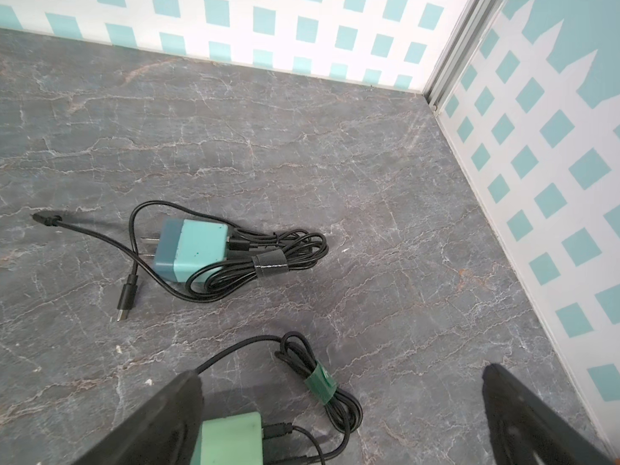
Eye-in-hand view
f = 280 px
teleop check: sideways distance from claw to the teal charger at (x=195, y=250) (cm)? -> Roughly 11.0 centimeters to the left for the teal charger at (x=195, y=250).
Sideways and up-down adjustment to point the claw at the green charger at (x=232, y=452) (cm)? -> The offset is 6.0 centimeters to the left and 8.4 centimeters down.
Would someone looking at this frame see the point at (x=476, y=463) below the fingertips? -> Yes.
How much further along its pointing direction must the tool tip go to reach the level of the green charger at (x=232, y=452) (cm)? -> 2.7 centimeters ahead.
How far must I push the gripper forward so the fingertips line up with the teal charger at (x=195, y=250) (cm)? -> 12.2 centimeters more.
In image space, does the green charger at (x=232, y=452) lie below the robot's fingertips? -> Yes.
